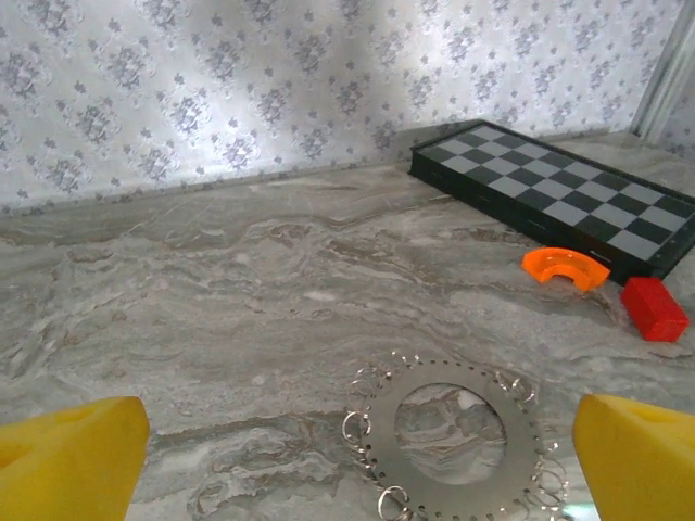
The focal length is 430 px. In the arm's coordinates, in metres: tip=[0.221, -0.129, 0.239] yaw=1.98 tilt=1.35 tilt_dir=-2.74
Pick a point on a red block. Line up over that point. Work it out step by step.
Red block: at (654, 309)
Spot straight below the gripper: below the image
Offset right in the image ≈ 0.286 m
Offset up in the image ≈ 0.236 m
Image right, in the arm's axes = (cos(yaw), sin(yaw)) = (cos(1.98), sin(1.98)) = (-0.398, 0.917)
Image up, in the arm's axes = (-sin(yaw), cos(yaw)) = (-0.917, -0.398)
Move = offset right · image right + offset up · image up = 0.286 · (-0.398, 0.917) + 0.236 · (-0.917, -0.398) = (-0.330, 0.168) m
Goal = tip + move = (0.221, -0.129) + (-0.330, 0.168) = (-0.109, 0.039) m
Distance to move = √((-0.330)² + 0.168²) = 0.370 m
Lined up already (within 0.02 m)? 0.370 ≥ 0.02, so no
